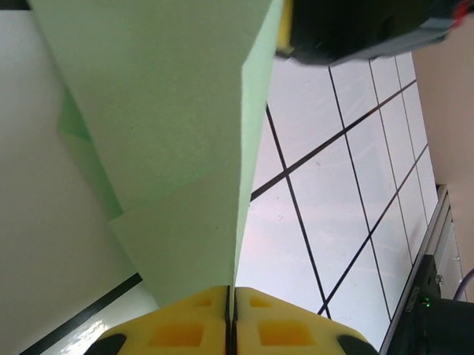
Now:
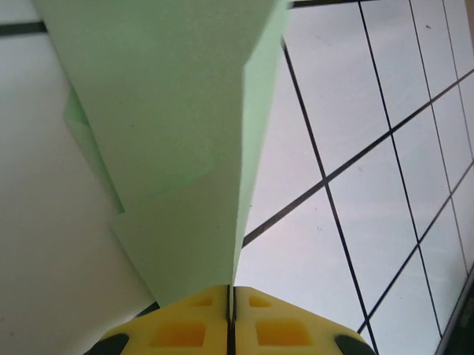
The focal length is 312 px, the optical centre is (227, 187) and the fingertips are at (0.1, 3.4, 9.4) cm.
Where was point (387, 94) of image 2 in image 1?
[341, 101]
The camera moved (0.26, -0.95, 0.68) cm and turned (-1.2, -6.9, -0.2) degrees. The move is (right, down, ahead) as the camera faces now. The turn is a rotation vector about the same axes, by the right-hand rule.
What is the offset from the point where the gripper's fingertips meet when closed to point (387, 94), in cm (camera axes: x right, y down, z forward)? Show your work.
Match in image 1: (341, 101)
Lens distortion: small
Corrected for the turn = (341, 101) rotated by (1.2, 6.9, 0.2) degrees = (387, 90)
Parallax in y = 90 − 94 = -4 px, too small to triangulate
Depth ≈ 24.1 cm
Right of the camera ≈ 12.5 cm
Down from the camera ≈ -7.3 cm
Offset = (right, down, depth) − fingertips = (12.5, -7.3, 24.1) − (0.1, 3.4, 9.4) = (12.4, -10.7, 14.7) cm
Between the fingers? no
